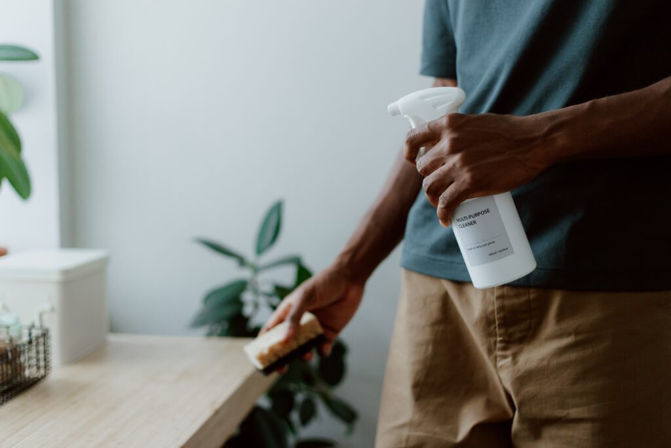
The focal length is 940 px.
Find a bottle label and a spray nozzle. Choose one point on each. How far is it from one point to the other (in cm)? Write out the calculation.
Bottle label: pixel (481, 231), depth ≈ 106.9 cm
Spray nozzle: pixel (428, 104), depth ≈ 110.7 cm
Offset in the image plane ≈ 15.9 cm
Depth offset = 110.7 - 106.9 = 3.8 cm
Straight-line distance = sqrt(offset in the image plane^2 + depth offset^2) = sqrt(15.9^2 + 3.8^2) = 16.3 cm
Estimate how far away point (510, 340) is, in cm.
116.5
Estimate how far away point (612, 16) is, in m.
1.080
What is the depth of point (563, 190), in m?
1.127
